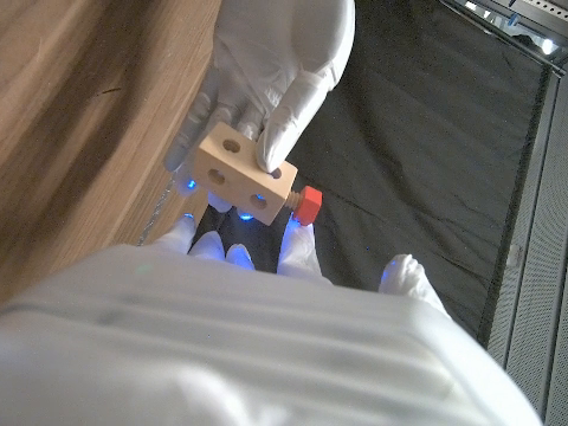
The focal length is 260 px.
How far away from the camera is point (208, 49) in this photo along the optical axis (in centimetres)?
36.8

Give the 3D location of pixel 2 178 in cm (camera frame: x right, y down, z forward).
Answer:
(-18.6, -2.1, 16.7)

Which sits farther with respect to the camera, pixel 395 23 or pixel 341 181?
pixel 395 23

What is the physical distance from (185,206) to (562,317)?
1686mm

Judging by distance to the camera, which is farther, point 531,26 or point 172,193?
point 531,26

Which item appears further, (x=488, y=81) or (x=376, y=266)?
(x=488, y=81)

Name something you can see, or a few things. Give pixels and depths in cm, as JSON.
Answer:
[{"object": "block", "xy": [245, 178], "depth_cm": 17.5}]

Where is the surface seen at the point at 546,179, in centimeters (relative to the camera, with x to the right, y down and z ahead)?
(147.6, -17.3, 156.3)

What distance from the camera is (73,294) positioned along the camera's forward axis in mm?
62

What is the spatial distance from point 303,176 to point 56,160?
1.921ft

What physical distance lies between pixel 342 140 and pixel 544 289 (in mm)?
1342

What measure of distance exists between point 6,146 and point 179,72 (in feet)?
0.658

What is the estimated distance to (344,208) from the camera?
734 mm

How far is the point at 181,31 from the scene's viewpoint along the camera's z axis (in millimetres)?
291

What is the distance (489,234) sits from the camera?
79.0cm

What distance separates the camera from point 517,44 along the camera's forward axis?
94.9cm

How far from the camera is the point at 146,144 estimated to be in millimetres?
309

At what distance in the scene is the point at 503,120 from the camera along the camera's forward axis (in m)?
0.876
